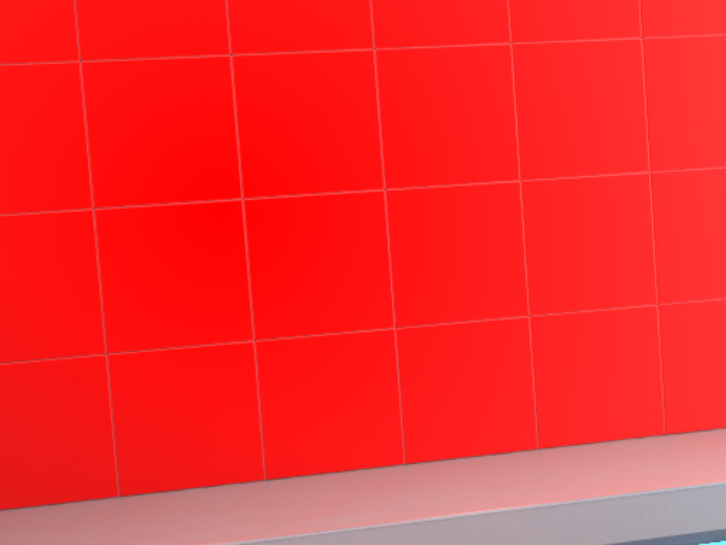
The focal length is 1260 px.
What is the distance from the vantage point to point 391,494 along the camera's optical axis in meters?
4.14

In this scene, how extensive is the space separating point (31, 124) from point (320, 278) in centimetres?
110

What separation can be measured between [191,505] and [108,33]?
1.62m

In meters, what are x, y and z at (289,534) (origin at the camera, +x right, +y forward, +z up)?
(-0.21, 3.75, -0.77)

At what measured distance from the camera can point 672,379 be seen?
4.68m

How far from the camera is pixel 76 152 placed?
441 centimetres

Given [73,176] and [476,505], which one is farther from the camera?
[73,176]

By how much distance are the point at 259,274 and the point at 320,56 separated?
0.80m

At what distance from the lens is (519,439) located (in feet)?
15.2

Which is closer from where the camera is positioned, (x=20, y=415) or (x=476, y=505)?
(x=476, y=505)

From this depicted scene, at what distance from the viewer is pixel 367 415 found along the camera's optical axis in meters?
4.56

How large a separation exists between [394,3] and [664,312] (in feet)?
4.98

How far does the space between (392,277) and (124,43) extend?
4.00 ft

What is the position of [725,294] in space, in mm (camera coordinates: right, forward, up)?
(1378, 4688, -84)

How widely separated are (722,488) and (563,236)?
1162mm

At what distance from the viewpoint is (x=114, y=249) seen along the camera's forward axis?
444 cm

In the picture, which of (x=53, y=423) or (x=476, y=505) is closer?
(x=476, y=505)

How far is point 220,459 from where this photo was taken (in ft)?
14.8

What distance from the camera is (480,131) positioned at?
4.56 m

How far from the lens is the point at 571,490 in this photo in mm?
3967

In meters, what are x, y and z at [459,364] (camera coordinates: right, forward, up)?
(0.35, 4.59, -0.33)
